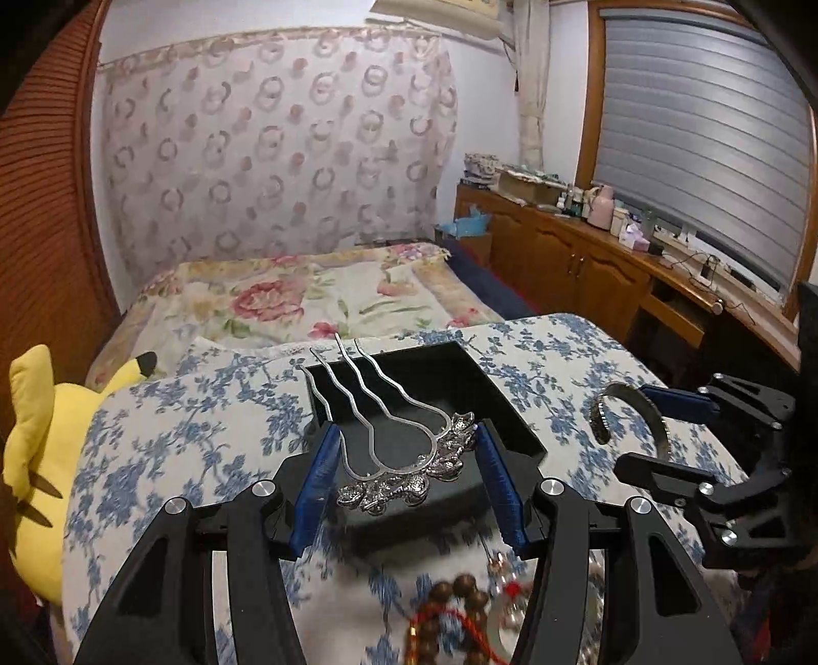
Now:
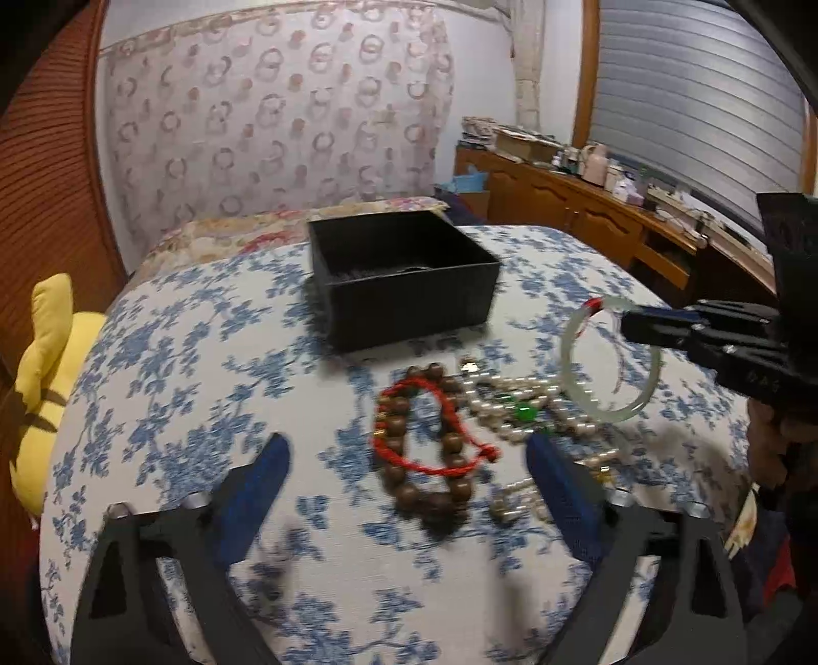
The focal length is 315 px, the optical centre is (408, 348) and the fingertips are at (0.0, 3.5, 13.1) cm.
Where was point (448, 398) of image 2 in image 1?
[475, 617]
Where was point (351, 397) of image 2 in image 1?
[376, 610]
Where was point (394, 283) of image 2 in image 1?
[422, 511]
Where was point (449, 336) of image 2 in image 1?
[476, 522]
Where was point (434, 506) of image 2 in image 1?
out of view
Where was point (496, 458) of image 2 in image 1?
out of view
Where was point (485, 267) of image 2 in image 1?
[528, 460]
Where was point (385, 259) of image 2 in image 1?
[398, 403]
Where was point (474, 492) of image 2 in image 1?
out of view
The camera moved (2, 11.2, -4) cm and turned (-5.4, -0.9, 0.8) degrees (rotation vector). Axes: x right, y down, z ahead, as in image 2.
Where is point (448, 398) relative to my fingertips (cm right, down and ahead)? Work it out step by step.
Same point in image 1: (475, 617)
Lens distortion: too large to triangulate
Depth ~ 18.7 cm
Right of the camera = (x - centre x) * depth / focal length = (448 - 408) * 18.7 / 315 = 2.4 cm
Down from the camera = (y - centre y) * depth / focal length = (398 - 348) * 18.7 / 315 = 3.0 cm
Offset = (right, down, depth) - fingertips = (2.4, 3.0, 18.7) - (0.0, 3.5, 13.1) = (2.4, -0.5, 5.6) cm
Would closing now pinch that exact spot? no
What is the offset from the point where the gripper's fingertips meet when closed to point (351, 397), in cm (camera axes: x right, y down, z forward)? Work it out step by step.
Same point in image 1: (376, 610)
Lens distortion: too large to triangulate
Depth ~ 19.2 cm
Right of the camera = (x - centre x) * depth / focal length = (351 - 408) * 19.2 / 315 = -3.5 cm
Down from the camera = (y - centre y) * depth / focal length = (397 - 348) * 19.2 / 315 = 3.0 cm
Offset = (right, down, depth) - fingertips = (-3.5, 3.0, 19.2) - (0.0, 3.5, 13.1) = (-3.5, -0.5, 6.1) cm
Would closing now pinch that exact spot? no
